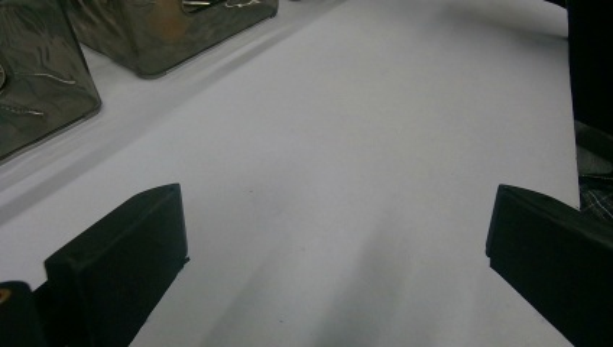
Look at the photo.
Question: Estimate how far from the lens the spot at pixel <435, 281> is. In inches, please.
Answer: Approx. 6 inches.

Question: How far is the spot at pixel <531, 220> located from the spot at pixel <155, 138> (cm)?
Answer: Approx. 17 centimetres.

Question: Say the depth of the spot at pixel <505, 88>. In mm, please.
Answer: Approx. 273 millimetres.

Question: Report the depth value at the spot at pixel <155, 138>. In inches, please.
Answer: Approx. 7 inches.

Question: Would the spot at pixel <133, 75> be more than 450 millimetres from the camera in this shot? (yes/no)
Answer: No.

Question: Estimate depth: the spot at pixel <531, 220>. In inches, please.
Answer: Approx. 3 inches.

